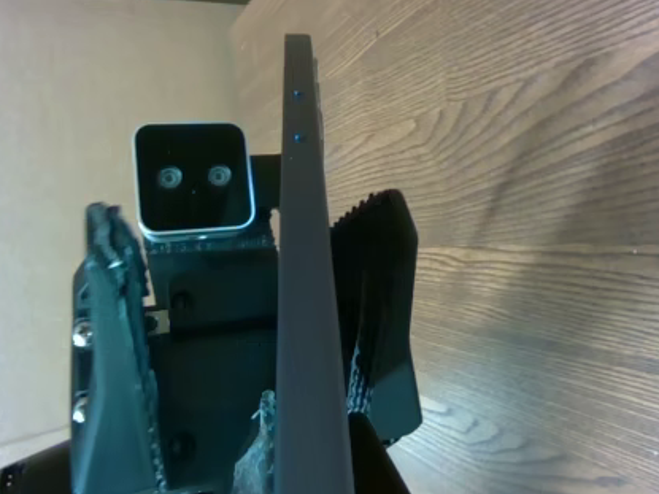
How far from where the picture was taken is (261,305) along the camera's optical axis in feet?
0.570

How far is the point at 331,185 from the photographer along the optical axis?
2.121 feet

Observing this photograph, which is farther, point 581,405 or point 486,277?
point 486,277

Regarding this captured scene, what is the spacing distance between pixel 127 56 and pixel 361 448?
3.061ft

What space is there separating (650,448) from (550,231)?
6.11 inches

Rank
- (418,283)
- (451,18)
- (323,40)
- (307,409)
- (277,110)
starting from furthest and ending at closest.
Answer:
1. (277,110)
2. (323,40)
3. (418,283)
4. (451,18)
5. (307,409)

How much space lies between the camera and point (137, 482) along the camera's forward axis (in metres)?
0.125

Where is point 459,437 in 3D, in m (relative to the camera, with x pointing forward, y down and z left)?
(0.504, 0.187, -0.128)

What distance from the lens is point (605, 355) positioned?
0.346 m

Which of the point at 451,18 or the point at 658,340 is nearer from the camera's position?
the point at 658,340

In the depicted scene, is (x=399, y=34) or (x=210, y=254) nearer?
(x=210, y=254)

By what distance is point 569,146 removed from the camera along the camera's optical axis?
343 millimetres

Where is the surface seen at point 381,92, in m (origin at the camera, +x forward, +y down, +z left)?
(0.518, -0.155, -0.053)

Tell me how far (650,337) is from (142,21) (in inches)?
34.65

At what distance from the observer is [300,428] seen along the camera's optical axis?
0.064 metres

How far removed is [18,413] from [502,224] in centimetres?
78.4

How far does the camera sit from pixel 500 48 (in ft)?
1.241

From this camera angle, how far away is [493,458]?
46.6cm

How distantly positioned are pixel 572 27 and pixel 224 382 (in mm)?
310

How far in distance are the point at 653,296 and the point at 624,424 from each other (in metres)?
0.095

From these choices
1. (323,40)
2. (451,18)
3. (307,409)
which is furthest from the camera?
(323,40)

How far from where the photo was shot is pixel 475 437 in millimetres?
481

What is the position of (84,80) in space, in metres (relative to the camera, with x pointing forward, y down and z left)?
(0.843, -0.273, 0.399)
